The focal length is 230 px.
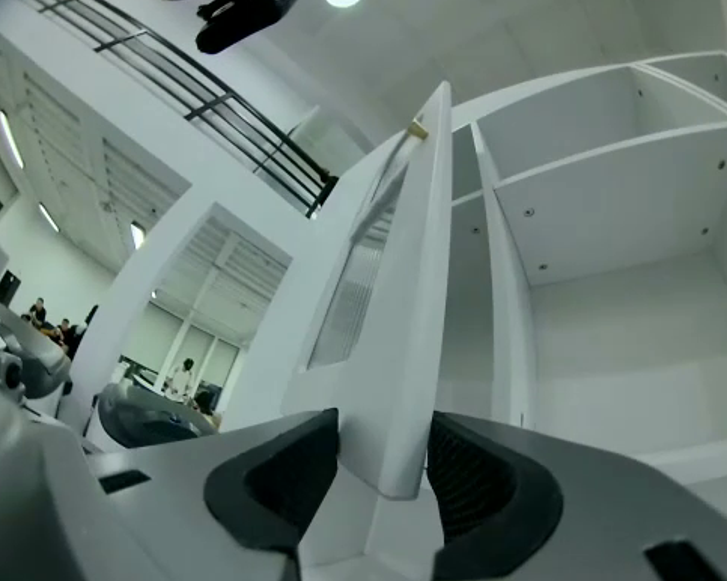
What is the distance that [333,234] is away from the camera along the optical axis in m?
1.438

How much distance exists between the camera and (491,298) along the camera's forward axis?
42.7 cm

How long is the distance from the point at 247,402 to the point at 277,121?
3.097m

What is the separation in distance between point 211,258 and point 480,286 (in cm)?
291.4

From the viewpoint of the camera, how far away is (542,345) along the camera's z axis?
32.1 cm

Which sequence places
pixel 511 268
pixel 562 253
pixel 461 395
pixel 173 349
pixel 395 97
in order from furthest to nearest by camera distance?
1. pixel 173 349
2. pixel 395 97
3. pixel 461 395
4. pixel 562 253
5. pixel 511 268

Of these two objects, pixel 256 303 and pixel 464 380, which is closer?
pixel 464 380

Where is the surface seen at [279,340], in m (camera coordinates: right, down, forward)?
(-0.436, 0.255, 1.129)

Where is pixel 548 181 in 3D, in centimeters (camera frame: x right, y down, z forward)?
(23.0, -14.3, 22.1)

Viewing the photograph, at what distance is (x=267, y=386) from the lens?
3.160ft

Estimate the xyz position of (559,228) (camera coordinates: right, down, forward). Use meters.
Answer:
(0.287, -0.097, 0.264)

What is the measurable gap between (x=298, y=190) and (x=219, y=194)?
94.8cm

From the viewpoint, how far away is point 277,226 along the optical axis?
1.825 m

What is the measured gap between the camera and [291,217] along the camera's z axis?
1.927 m

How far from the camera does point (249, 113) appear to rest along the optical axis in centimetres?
199.3

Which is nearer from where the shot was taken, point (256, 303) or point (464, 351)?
point (464, 351)

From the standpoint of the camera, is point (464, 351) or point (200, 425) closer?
point (464, 351)

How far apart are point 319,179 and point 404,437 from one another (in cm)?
294.8

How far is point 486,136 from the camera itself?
433 millimetres

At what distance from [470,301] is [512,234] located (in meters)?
0.194

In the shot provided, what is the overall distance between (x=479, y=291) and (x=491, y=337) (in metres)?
0.103

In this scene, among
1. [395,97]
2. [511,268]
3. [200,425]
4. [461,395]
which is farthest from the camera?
[395,97]

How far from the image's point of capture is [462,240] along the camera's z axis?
1.139ft
